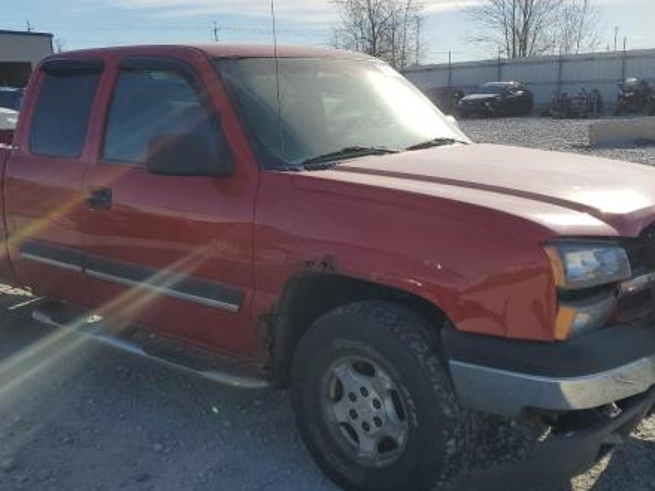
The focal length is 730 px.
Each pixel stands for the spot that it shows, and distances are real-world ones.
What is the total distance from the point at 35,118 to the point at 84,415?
191cm

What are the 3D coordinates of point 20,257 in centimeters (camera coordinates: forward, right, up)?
(475, -201, -8)

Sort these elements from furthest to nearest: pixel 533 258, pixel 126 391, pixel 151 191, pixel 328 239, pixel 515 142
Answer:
pixel 515 142 → pixel 126 391 → pixel 151 191 → pixel 328 239 → pixel 533 258

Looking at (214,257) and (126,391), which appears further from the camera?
(126,391)

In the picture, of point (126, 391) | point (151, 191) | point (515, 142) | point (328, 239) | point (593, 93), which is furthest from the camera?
point (593, 93)

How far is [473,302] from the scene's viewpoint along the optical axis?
8.88 feet

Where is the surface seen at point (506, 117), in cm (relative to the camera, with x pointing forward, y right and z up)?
(3310, 810, 580)

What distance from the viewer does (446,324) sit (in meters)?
2.83

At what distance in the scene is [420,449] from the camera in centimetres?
293

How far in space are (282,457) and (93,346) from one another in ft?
7.30

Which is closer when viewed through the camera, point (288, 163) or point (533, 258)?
point (533, 258)

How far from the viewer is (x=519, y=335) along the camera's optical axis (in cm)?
264

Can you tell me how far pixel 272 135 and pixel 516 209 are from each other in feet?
4.33

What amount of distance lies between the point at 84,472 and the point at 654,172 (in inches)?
126

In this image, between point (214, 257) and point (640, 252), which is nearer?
point (640, 252)

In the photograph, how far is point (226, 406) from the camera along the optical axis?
4.26 meters

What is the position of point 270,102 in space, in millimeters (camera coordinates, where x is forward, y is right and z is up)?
(3697, -287, 724)

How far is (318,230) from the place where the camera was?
10.2 ft

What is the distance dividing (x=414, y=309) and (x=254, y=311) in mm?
812

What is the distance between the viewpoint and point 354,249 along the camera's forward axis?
2987mm

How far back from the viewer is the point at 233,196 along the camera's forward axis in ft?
11.2

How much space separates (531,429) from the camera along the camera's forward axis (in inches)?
116

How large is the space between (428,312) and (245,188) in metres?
1.02
